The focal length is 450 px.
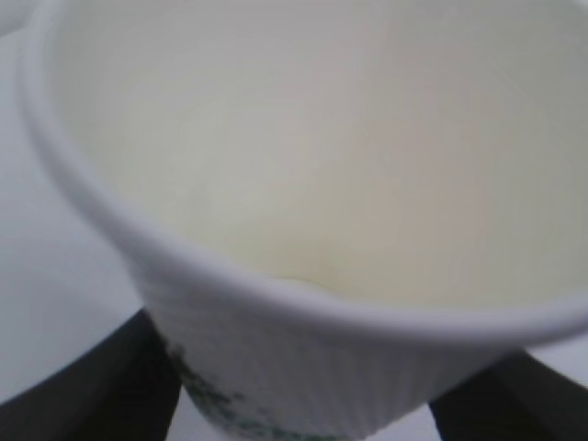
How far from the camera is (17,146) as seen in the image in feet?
1.05

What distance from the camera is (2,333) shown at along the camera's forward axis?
0.704 ft

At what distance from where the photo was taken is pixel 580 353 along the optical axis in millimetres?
230

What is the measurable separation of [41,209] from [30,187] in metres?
0.02

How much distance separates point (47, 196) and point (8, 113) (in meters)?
0.11

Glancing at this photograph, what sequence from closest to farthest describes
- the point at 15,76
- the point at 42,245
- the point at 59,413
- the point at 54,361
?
the point at 59,413 → the point at 54,361 → the point at 42,245 → the point at 15,76

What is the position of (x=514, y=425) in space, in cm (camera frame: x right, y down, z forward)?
(3.5, 3.5, 7.2)

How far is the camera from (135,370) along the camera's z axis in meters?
0.08

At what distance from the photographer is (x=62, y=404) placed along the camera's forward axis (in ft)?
0.22

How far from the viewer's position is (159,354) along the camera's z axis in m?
0.10

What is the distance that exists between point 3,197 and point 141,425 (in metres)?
0.25

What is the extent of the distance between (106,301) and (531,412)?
8.28 inches

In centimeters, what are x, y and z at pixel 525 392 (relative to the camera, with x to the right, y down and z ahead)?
(3.6, 2.9, 7.1)

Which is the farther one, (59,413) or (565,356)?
(565,356)

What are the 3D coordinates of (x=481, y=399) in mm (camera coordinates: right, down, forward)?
(33, 34, 81)

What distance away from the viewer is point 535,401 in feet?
0.23

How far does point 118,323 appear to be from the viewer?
22.2cm

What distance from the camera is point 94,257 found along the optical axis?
251 millimetres

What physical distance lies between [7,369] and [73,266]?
59 millimetres

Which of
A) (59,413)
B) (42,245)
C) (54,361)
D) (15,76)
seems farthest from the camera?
(15,76)

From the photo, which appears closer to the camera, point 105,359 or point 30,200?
point 105,359

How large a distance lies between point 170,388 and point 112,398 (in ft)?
0.11

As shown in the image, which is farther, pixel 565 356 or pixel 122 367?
pixel 565 356
